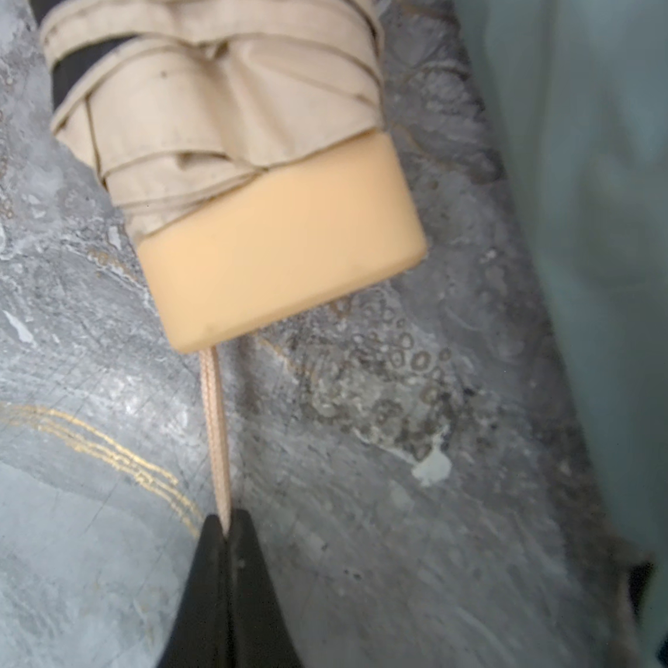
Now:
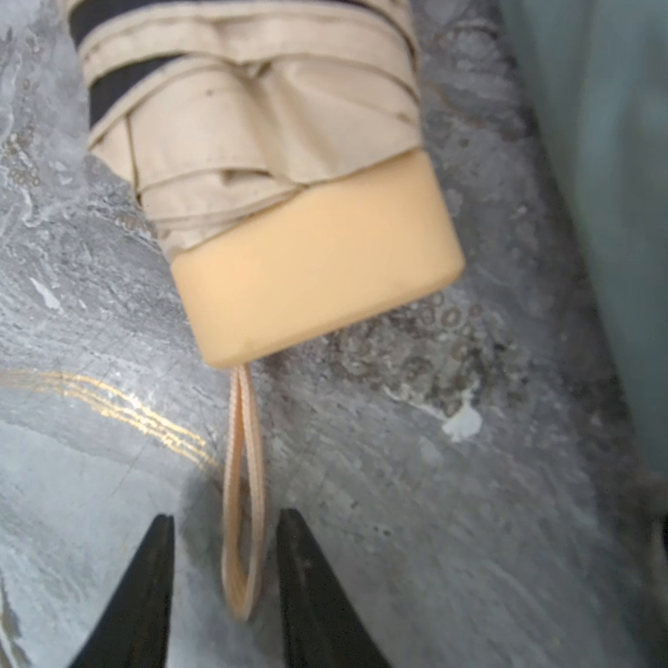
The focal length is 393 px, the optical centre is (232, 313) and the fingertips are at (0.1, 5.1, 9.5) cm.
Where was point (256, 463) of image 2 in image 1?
[226, 494]
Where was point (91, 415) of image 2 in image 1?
[64, 450]
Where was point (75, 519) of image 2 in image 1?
[49, 555]
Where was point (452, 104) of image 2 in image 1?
[422, 145]
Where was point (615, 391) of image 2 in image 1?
[584, 439]
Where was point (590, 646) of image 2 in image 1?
out of view
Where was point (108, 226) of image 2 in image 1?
[81, 261]
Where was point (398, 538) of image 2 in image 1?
[369, 582]
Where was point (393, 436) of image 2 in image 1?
[363, 479]
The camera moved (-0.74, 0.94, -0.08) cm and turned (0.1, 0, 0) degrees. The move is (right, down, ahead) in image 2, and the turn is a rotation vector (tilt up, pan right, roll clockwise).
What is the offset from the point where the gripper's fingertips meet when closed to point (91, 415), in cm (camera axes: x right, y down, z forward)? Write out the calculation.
Same point in image 1: (64, 450)
Lens distortion: small
Without the rotation = (64, 450) rotated by (-0.1, 0, 0) degrees = (64, 451)
Parallax in y = 451 - 415 = 36 px
Pixels from centre = 451 - 313 = 138 px
Depth = (focal length * move down - pixels from centre * move ahead) / parallax = (393 * 0.94 - 138 * (-0.08)) / 36 = (369.42 - (-11.04)) / 36 = 380.46 / 36 = 10.6 cm
Right of the camera ~ -3.8 cm
Down from the camera ~ 2.6 cm
Offset = (right, down, depth) - fingertips = (-3.8, 2.6, 10.6) - (0.1, 5.1, 9.5) = (-3.9, -2.5, 1.1) cm
Would the fingertips close on that exact spot? no
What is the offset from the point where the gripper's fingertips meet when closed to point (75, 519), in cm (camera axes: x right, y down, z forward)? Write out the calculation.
Same point in image 1: (49, 555)
Lens distortion: small
Without the rotation = (49, 555) rotated by (-0.1, 0, 0) degrees = (49, 556)
Parallax in y = 556 - 519 = 37 px
Pixels from centre = 556 - 313 = 243 px
Depth = (focal length * move down - pixels from centre * move ahead) / parallax = (393 * 0.94 - 243 * (-0.08)) / 37 = (369.42 - (-19.44)) / 37 = 388.86 / 37 = 10.5 cm
Right of the camera ~ -4.2 cm
Down from the camera ~ 5.2 cm
Offset = (right, down, depth) - fingertips = (-4.2, 5.2, 10.5) - (0.1, 5.1, 9.5) = (-4.3, 0.1, 1.0) cm
Would the fingertips close on that exact spot? maybe
